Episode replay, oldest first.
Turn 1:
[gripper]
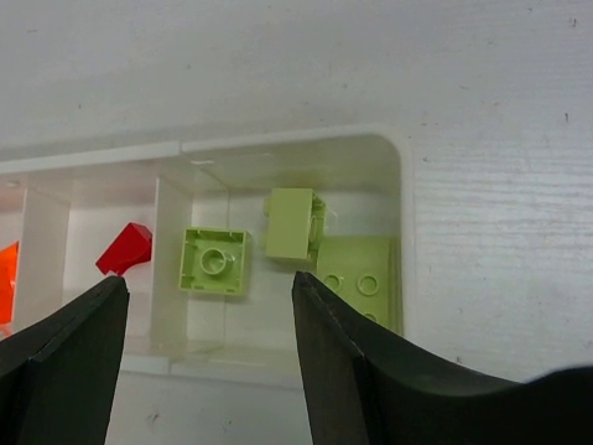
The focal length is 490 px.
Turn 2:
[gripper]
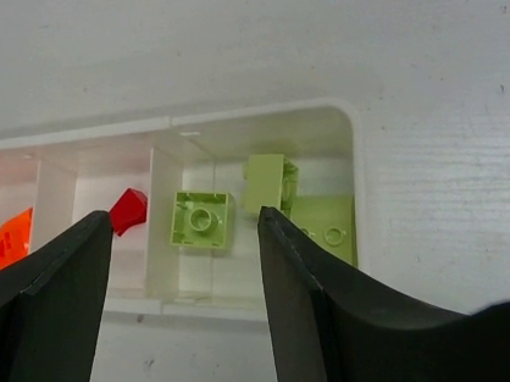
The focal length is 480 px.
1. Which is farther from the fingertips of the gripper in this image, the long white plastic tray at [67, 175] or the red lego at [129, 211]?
The long white plastic tray
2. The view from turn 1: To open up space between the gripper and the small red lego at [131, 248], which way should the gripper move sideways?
Right
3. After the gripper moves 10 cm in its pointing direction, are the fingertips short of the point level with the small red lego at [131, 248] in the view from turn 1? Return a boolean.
False
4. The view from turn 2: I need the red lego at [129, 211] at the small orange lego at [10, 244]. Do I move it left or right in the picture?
Left
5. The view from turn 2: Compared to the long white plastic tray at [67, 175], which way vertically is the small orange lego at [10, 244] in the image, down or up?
Down
